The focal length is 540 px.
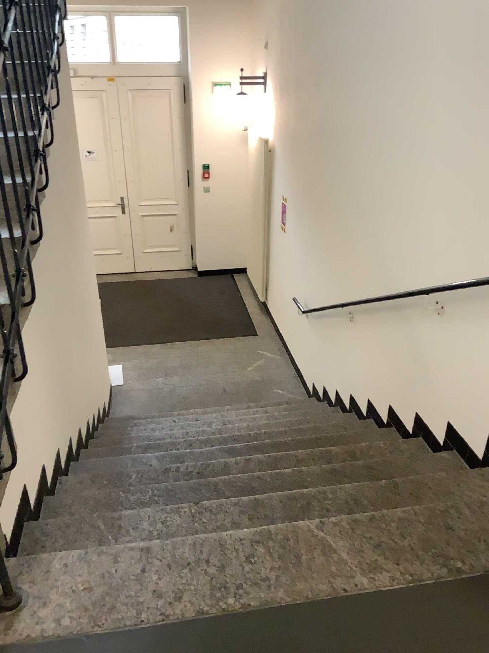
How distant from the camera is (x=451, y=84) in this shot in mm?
2500

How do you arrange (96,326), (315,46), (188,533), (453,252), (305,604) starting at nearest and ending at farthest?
(305,604) < (188,533) < (453,252) < (96,326) < (315,46)

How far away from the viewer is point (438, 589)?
162cm

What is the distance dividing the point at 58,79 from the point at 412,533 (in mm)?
2437

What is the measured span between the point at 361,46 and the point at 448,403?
2336mm

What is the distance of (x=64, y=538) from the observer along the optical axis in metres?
1.93

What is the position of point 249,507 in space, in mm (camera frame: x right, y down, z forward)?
(23, 714, 2062)

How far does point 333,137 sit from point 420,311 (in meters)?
1.81

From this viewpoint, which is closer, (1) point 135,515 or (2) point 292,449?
(1) point 135,515

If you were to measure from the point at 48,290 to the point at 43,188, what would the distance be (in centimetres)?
50

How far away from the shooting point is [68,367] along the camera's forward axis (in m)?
2.91

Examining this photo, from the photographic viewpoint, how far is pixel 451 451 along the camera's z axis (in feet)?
8.77

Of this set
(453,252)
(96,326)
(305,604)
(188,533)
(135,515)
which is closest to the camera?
(305,604)

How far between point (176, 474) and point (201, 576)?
38.1 inches

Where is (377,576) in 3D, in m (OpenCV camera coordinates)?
(0.41, 0.78, 1.65)

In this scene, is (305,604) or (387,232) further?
(387,232)

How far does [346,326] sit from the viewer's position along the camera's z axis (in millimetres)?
4188

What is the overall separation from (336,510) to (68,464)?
1.52 m

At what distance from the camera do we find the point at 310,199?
193 inches

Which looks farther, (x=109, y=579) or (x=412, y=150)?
(x=412, y=150)

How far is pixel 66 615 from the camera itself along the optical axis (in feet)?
5.04

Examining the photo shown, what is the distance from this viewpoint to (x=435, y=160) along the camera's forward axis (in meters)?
2.68

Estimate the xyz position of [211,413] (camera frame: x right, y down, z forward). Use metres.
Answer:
(-0.26, 0.76, 4.42)
